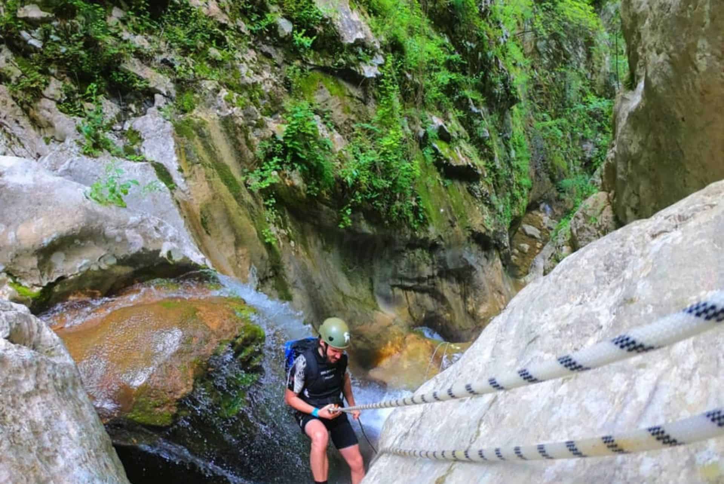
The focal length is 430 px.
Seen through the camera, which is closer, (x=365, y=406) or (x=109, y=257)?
(x=365, y=406)

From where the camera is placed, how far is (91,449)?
2658 mm

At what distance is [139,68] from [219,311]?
5113 mm

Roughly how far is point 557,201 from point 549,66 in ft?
20.9

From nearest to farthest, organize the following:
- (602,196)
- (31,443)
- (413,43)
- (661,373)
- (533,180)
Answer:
(661,373) → (31,443) → (602,196) → (413,43) → (533,180)

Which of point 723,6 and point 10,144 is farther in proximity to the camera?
point 10,144

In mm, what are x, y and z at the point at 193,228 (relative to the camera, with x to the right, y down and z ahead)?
(-2525, -203, 6445)

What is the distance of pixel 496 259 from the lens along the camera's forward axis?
14156mm

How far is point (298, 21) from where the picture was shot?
9.38m

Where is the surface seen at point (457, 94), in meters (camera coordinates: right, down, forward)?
(2.97, -4.59, 13.42)

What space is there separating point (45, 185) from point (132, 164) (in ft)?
4.52

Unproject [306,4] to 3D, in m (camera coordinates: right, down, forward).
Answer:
(-1.22, -5.21, 9.43)

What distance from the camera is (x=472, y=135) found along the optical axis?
46.1 ft

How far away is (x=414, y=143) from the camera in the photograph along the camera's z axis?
11.2 meters

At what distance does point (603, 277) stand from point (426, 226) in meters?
8.98

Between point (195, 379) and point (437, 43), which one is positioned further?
point (437, 43)

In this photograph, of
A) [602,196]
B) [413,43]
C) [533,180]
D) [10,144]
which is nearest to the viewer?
[10,144]

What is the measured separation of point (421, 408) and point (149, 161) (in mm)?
5737

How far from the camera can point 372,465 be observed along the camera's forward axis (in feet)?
8.92

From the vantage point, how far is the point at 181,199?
21.4 feet

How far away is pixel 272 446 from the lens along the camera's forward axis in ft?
14.9

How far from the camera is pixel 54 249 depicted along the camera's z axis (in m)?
4.89

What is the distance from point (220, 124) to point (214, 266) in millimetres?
2788
